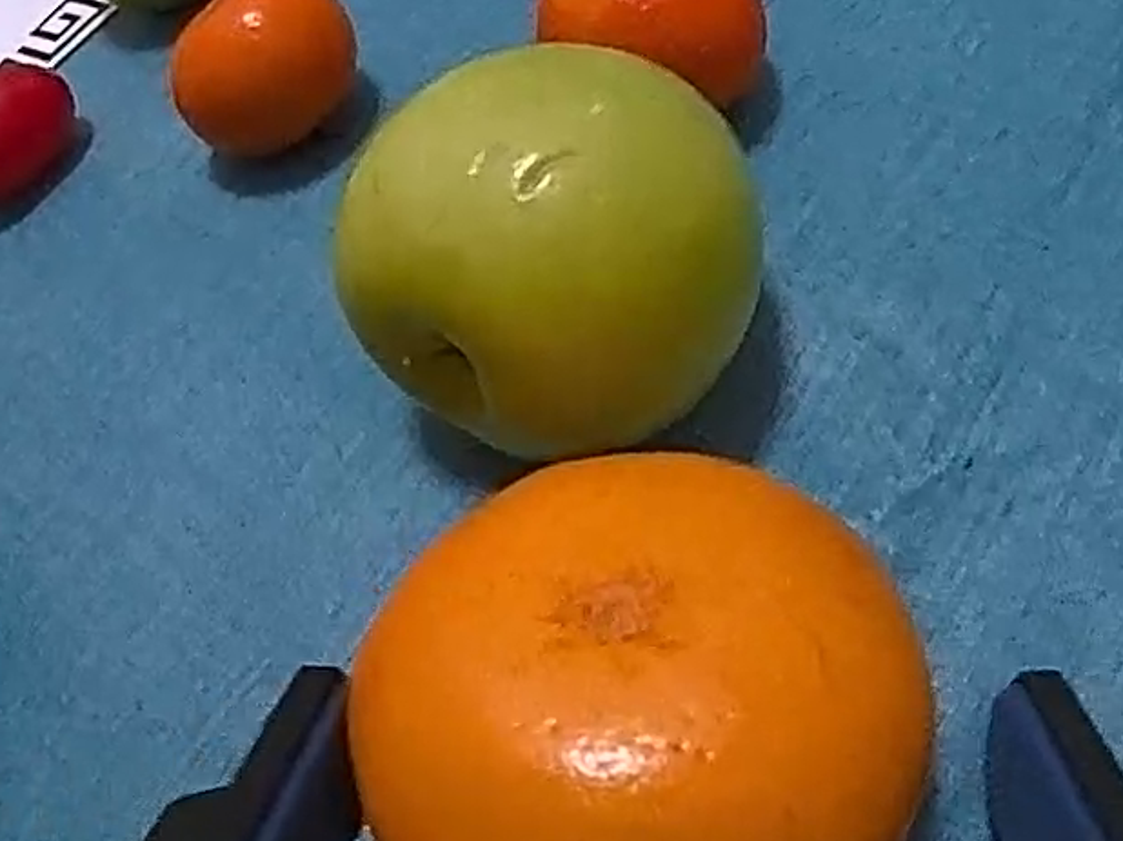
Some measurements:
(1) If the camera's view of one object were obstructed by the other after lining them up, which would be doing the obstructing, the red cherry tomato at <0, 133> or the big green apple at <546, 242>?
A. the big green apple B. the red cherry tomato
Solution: A.
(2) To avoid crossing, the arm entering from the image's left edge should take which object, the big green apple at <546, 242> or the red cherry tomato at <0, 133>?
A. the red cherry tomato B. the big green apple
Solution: A.
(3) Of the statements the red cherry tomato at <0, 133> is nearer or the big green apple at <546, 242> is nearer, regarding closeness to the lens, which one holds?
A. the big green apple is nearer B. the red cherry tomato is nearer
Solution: A.
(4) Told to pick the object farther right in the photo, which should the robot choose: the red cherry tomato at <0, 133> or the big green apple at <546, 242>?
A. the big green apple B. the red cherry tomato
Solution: A.
